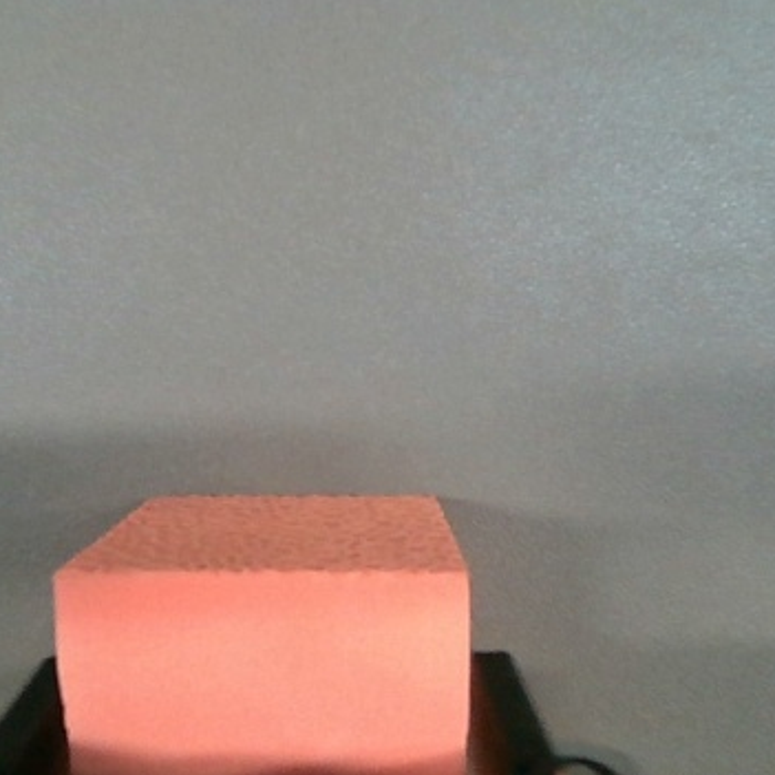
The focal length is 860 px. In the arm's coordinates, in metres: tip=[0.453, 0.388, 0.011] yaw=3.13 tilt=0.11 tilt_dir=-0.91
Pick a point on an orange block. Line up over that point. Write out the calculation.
Orange block: at (268, 663)
Going straight down, the gripper lands at: (279, 681)
Gap right in the image: about 0.005 m
Gap up in the image: about 0.020 m
Image right, in the arm's axes = (cos(yaw), sin(yaw)) = (cos(3.13), sin(3.13)) = (-1.000, 0.012)
Image up, in the arm's axes = (-sin(yaw), cos(yaw)) = (-0.012, -1.000)
Move = gap right * image right + gap up * image up = 0.005 * (-1.000, 0.012) + 0.020 * (-0.012, -1.000) = (-0.005, -0.020) m
New position = tip + move = (0.453, 0.388) + (-0.005, -0.020) = (0.448, 0.368) m
Length of the move = sqrt((-0.005)^2 + (-0.020)^2) = 0.021 m
Lined up to begin with (within 0.02 m)? 0.021 >= 0.02, so no
